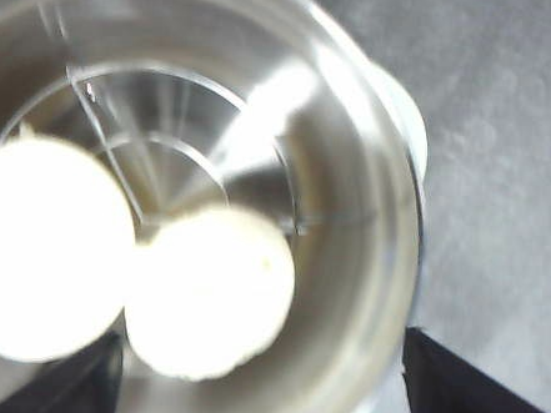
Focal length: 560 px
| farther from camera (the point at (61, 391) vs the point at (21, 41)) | point at (21, 41) |
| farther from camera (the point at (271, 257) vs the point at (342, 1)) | point at (342, 1) |
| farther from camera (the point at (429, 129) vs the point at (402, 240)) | point at (429, 129) |
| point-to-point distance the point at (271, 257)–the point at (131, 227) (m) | 0.043 |
